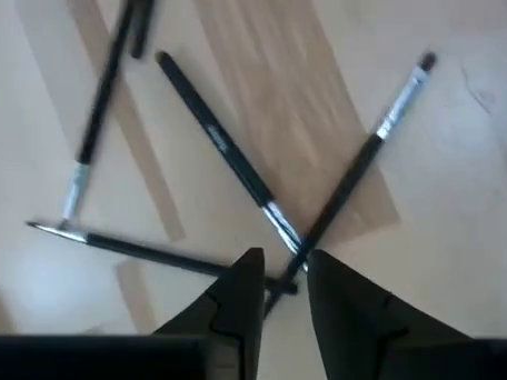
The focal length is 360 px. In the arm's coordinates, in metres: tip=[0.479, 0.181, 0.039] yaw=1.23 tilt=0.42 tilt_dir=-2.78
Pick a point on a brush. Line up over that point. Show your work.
Brush: pixel (353, 182)
Where the gripper would land: (306, 240)
Gap right in the picture ≈ 0.019 m
Gap up in the picture ≈ 0.025 m
Picture right, in the arm's axes = (cos(yaw), sin(yaw)) = (cos(1.23), sin(1.23)) = (0.334, 0.942)
Picture up, in the arm's axes = (-sin(yaw), cos(yaw)) = (-0.942, 0.334)
Move = gap right × picture right + gap up × picture up = 0.019 × (0.334, 0.942) + 0.025 × (-0.942, 0.334) = (-0.017, 0.026) m
Target = tip + move = (0.479, 0.181) + (-0.017, 0.026) = (0.462, 0.207) m
Length of the move = √((-0.017)² + 0.026²) = 0.031 m
Lined up before the move (within 0.02 m)? 0.031 ≥ 0.02, so no
